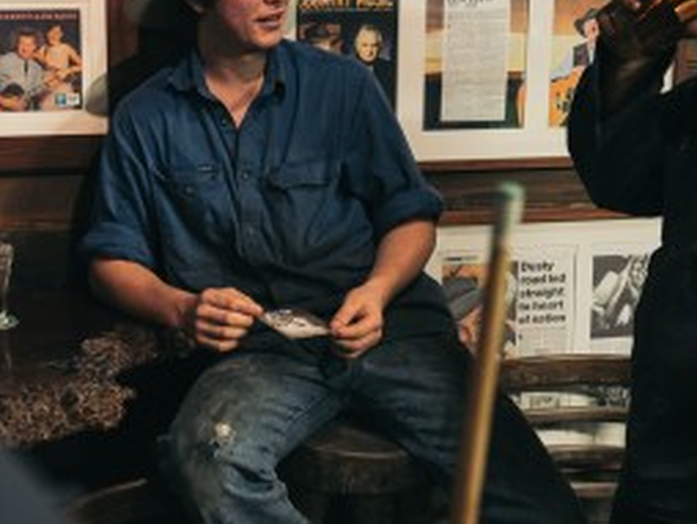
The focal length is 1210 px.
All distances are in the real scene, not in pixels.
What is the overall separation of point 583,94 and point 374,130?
1.67 feet

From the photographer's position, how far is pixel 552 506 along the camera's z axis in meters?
2.81

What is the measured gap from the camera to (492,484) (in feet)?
9.11

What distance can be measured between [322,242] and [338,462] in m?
0.60

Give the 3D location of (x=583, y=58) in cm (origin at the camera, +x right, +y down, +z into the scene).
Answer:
(64, -57, 346)

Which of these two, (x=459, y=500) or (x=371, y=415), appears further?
(x=371, y=415)

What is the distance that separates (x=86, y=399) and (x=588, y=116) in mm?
1304

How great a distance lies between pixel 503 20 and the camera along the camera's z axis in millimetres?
3370

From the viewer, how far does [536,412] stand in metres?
3.55

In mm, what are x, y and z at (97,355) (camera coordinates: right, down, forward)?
(-522, 195, 2483)

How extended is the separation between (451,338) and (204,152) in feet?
2.46

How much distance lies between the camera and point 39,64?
3041 millimetres

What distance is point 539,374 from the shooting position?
3.22 m

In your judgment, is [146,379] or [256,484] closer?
[256,484]

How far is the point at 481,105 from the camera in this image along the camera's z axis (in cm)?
342

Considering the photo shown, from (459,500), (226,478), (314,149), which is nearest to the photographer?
(459,500)

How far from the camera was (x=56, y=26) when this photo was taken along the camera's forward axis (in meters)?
3.02

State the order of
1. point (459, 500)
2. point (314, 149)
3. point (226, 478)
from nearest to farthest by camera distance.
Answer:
point (459, 500)
point (226, 478)
point (314, 149)

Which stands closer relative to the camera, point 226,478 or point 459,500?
point 459,500

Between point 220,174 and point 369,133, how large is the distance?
39 centimetres

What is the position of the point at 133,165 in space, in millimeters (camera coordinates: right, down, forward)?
(-525, -233, 2900)

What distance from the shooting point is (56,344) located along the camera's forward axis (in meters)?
2.57

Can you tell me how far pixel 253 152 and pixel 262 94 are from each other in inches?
6.1
